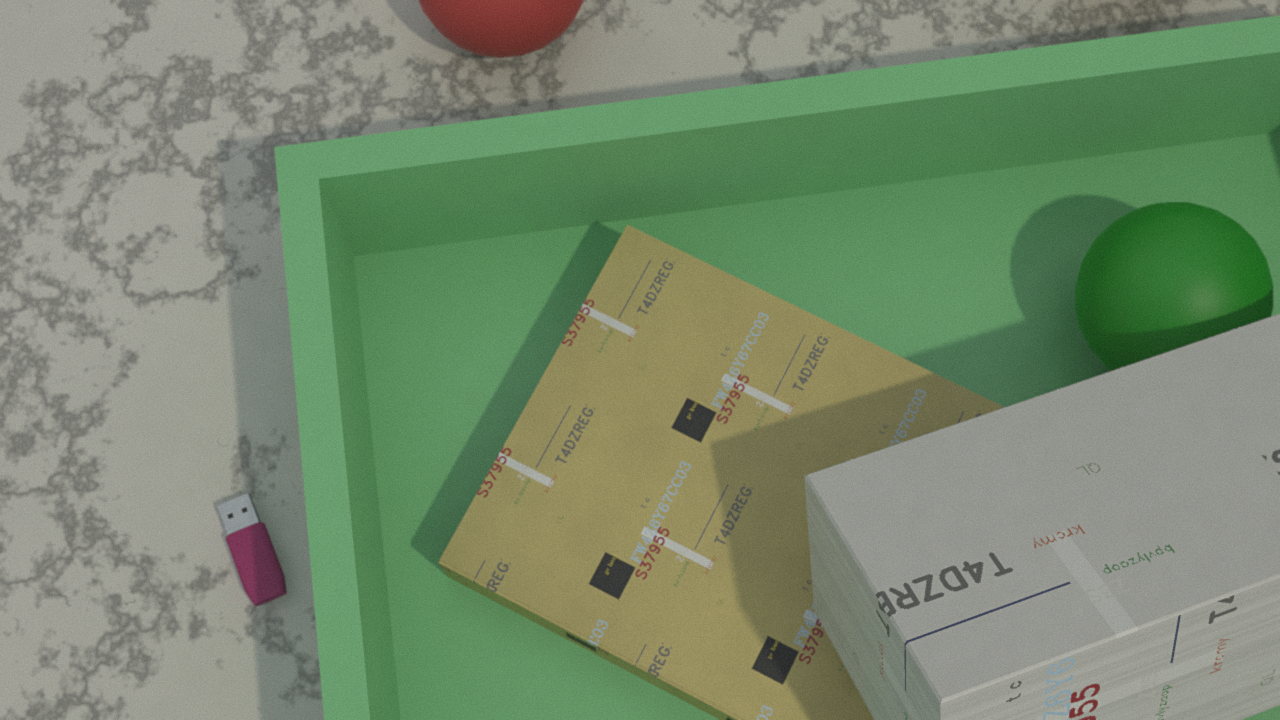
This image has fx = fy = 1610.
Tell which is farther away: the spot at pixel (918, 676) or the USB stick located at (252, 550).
The USB stick located at (252, 550)
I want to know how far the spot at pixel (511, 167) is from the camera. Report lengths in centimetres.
55.3 centimetres
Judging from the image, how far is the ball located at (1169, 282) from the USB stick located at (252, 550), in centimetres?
32.8 centimetres
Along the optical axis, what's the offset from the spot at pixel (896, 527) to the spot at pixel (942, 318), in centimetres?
12.7 centimetres
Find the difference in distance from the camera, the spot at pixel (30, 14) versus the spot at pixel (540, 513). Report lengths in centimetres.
9.1 centimetres
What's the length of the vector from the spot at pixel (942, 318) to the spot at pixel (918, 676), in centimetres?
19.3 centimetres
